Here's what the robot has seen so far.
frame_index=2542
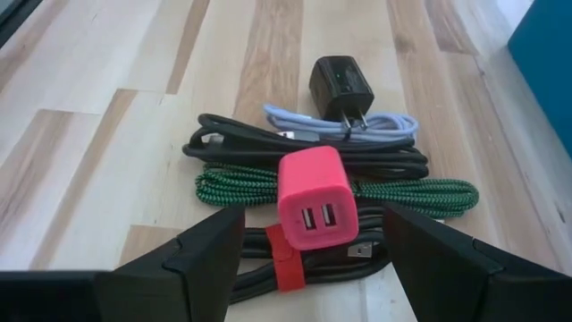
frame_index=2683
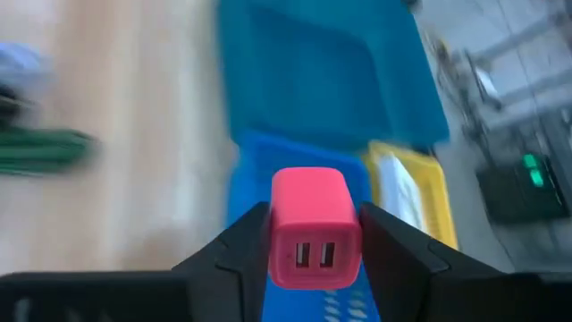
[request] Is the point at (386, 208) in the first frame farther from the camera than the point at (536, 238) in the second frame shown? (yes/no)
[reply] no
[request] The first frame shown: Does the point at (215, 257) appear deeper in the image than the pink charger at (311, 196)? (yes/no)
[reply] no
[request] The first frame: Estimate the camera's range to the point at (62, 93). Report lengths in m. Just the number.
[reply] 0.207
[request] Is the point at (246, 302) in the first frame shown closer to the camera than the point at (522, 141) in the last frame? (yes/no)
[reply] yes
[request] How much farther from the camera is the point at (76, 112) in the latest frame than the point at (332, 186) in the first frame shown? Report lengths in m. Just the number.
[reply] 0.067
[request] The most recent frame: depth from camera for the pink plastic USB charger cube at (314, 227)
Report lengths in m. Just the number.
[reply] 0.092
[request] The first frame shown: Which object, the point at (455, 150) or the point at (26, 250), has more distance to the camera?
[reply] point at (455, 150)
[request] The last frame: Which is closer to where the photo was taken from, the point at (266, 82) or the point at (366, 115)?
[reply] point at (266, 82)
